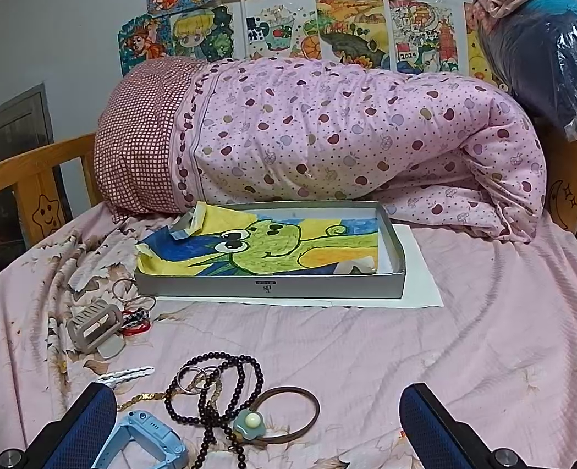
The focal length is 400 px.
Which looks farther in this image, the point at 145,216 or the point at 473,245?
the point at 145,216

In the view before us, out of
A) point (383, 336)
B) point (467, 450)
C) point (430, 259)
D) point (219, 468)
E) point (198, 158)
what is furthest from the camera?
point (198, 158)

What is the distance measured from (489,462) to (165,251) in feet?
1.495

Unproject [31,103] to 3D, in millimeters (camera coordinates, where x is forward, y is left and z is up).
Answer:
(714, 601, 350)

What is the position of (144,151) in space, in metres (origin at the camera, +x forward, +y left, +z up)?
(0.550, 0.219, 0.136)

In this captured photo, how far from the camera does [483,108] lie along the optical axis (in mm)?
439

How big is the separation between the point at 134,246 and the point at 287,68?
1.213 ft

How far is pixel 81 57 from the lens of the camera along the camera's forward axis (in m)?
0.815

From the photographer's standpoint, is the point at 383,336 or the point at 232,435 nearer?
the point at 232,435

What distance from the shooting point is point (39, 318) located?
1.175ft

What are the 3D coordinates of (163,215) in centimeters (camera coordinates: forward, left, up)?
(60.5, 20.6, 3.5)

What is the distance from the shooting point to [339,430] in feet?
0.803

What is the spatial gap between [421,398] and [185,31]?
3.075 ft

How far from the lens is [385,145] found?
0.479 m

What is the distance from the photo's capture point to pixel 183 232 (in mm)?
512

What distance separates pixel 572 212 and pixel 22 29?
1.353 metres

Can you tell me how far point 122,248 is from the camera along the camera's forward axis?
1.678ft

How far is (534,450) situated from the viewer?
204mm

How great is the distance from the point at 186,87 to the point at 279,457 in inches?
21.82

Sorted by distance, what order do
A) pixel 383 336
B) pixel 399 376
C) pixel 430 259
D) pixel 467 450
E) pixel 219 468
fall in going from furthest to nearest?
pixel 430 259
pixel 383 336
pixel 399 376
pixel 219 468
pixel 467 450

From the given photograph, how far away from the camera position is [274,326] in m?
0.350

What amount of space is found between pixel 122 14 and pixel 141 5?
56 mm
